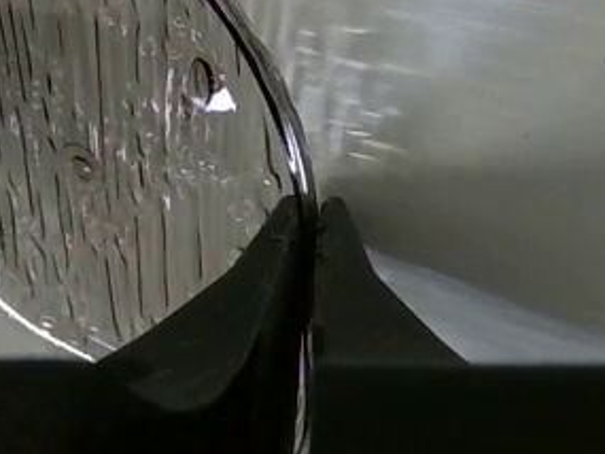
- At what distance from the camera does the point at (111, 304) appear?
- Approx. 184 mm
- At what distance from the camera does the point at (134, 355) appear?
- Approx. 82 mm
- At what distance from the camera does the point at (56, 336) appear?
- Approx. 196 mm
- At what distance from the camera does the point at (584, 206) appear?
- Approx. 118 mm
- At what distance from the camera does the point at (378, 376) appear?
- Approx. 35 mm
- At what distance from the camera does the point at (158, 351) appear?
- Approx. 83 mm
